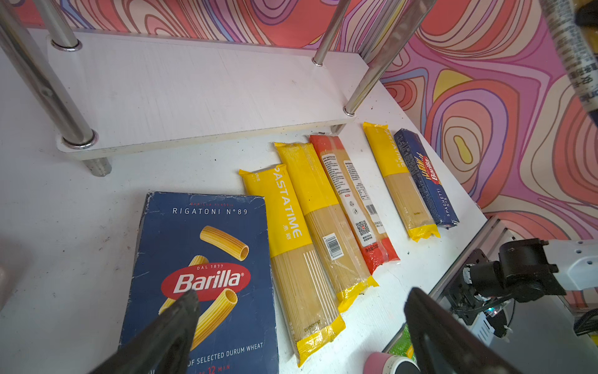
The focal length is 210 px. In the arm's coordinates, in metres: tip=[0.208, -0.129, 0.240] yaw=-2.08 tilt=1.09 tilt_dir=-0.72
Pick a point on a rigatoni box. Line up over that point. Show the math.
Rigatoni box: at (206, 246)
Going straight down, the gripper lands at: (240, 320)
Error right in the image ≈ -0.049 m
Error up in the image ≈ 0.069 m
Image right, in the arm's axes = (cos(yaw), sin(yaw)) = (cos(-2.08), sin(-2.08)) = (-0.487, -0.873)
Image up, in the arm's axes = (-sin(yaw), cos(yaw)) = (0.873, -0.487)
Move = error right * image right + error up * image up = -0.049 * (-0.487, -0.873) + 0.069 * (0.873, -0.487) = (0.084, 0.009) m
New position = tip + move = (0.208, -0.129) + (0.084, 0.009) = (0.292, -0.120) m
Distance to move = sqrt(0.084^2 + 0.009^2) = 0.084 m
Lined up to begin with (within 0.02 m)? 0.084 >= 0.02, so no
